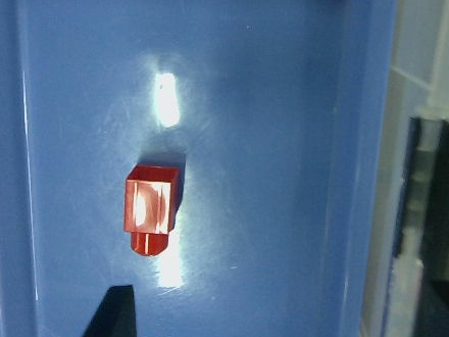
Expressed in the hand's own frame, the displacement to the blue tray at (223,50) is 2.4 cm left, 8.8 cm up and 16.9 cm forward.
